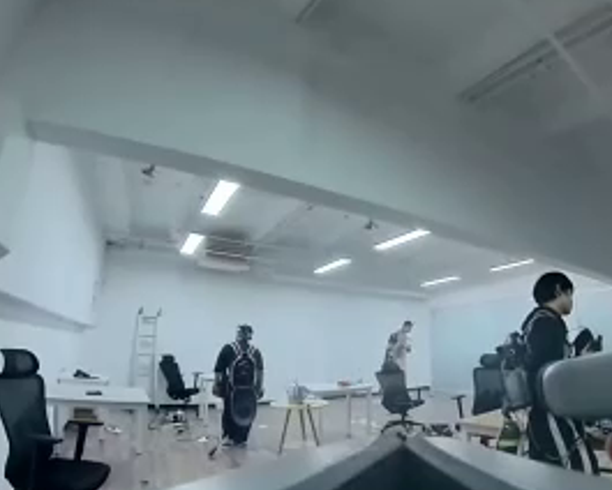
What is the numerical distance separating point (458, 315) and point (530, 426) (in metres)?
4.457

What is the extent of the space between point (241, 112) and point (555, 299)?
1.924 metres

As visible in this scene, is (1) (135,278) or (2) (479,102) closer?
(2) (479,102)

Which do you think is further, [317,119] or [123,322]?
[123,322]

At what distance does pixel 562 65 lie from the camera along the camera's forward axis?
7.234 feet

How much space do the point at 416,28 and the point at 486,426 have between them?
2793 millimetres

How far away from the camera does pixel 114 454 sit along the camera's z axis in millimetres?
3490

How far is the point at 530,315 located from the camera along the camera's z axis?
151.8 centimetres

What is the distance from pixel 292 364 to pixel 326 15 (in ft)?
16.937

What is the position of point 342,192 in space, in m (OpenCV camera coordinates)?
(0.208, -0.304, 2.013)

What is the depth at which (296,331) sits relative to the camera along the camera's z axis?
6.034 meters

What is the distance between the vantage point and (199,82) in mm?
1747

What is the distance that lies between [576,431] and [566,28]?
2626 millimetres

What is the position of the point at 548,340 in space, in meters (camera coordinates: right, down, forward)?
(1.124, 0.455, 1.338)

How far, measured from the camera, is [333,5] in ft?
7.006

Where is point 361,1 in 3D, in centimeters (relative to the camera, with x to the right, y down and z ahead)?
(29.7, -164.0, 207.4)

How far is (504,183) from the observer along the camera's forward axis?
2777 millimetres

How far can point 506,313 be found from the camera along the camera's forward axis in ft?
16.030

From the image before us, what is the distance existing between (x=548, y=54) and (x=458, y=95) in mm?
827

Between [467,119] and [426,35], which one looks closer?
[426,35]

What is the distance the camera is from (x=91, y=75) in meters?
1.510

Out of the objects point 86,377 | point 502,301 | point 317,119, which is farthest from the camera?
point 502,301

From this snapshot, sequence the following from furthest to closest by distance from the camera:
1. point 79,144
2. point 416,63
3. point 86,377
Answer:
point 86,377 > point 416,63 > point 79,144
